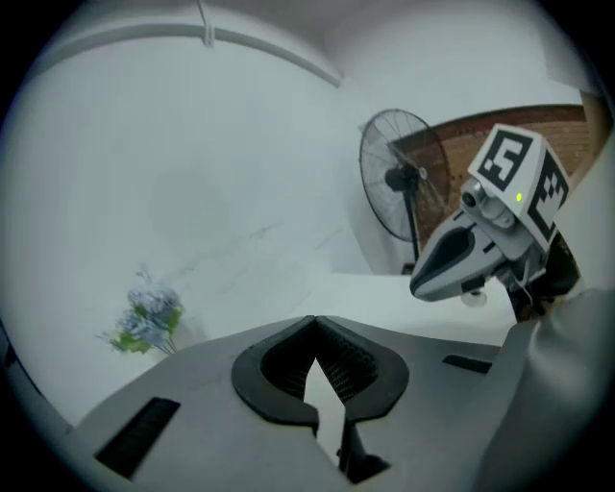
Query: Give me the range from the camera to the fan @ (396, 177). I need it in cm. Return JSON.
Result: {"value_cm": 77.2}
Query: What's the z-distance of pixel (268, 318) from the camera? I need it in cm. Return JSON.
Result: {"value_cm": 42.6}
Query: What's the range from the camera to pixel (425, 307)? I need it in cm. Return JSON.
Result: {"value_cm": 28.6}
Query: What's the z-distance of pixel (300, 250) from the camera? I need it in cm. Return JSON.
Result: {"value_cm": 54.4}
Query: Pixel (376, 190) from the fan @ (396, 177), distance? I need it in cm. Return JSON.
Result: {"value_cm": 19.5}
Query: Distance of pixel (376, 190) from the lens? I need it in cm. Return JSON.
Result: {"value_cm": 74.8}
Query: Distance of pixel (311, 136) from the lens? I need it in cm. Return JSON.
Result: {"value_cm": 66.4}
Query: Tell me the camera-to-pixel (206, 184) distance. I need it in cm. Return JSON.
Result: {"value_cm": 33.9}
